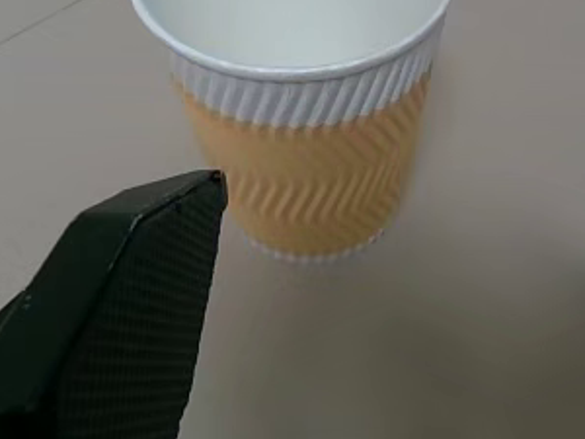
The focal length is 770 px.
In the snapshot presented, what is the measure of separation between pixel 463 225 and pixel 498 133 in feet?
0.127

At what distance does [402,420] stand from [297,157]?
0.075 meters

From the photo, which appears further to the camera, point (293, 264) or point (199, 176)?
point (293, 264)

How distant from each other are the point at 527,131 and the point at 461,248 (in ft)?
0.169

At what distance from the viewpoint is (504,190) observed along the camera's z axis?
0.783 ft

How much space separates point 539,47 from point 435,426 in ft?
0.477

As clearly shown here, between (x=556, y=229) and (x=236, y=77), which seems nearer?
(x=236, y=77)

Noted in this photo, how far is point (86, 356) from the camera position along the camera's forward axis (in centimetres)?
6.8

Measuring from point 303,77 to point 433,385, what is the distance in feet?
0.313

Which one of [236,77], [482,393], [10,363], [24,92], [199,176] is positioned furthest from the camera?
[24,92]

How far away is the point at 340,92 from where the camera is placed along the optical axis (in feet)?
0.531

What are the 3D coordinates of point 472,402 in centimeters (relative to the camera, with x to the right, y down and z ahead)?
(4.7, 4.8, 20.3)

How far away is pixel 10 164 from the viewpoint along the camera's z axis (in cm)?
26.6

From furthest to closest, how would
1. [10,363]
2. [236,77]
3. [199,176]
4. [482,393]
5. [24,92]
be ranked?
[24,92] → [482,393] → [236,77] → [199,176] → [10,363]

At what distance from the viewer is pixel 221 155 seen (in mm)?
191

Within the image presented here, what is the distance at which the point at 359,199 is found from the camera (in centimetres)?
20.1

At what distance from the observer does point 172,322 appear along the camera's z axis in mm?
87

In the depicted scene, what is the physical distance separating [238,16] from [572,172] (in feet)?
0.383

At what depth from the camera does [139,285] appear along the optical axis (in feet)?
0.254

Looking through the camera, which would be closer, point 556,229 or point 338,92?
point 338,92

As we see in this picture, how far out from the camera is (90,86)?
0.928 ft

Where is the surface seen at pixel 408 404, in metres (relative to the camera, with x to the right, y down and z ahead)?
(0.031, 0.048, 0.204)

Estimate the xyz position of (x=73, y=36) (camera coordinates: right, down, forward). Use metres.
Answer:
(-0.082, -0.070, 0.299)
